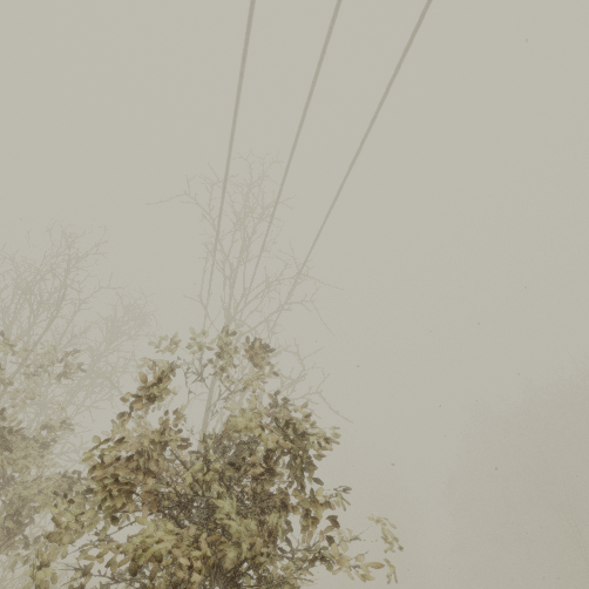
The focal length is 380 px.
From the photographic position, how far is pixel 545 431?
26.8 meters

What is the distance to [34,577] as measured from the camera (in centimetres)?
330

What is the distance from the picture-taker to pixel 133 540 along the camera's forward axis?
252 centimetres

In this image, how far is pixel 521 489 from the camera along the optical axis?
2737 centimetres

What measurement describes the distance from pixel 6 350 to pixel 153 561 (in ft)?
13.3

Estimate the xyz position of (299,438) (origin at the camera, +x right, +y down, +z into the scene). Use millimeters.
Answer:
(56, 1322, 3357)

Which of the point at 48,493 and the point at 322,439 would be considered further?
the point at 48,493

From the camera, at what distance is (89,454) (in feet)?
8.42

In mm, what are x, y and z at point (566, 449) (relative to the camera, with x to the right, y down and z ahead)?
(19520, 11268, 25368)

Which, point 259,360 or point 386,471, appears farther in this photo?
point 386,471

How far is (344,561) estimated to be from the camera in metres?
2.31

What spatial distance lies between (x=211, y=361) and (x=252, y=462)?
157cm

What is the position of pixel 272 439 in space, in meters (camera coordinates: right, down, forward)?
(-0.15, 1.07, 2.71)

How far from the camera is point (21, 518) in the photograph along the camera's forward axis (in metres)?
5.84

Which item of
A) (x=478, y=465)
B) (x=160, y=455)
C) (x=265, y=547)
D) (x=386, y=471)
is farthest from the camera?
(x=386, y=471)

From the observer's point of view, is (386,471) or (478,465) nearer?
(478,465)

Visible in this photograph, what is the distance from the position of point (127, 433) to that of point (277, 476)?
4.51 feet

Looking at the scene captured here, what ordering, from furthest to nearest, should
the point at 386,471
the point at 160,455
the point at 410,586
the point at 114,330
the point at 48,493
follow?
the point at 386,471, the point at 410,586, the point at 114,330, the point at 48,493, the point at 160,455

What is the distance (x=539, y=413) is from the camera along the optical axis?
2825 cm

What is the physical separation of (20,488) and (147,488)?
404 cm
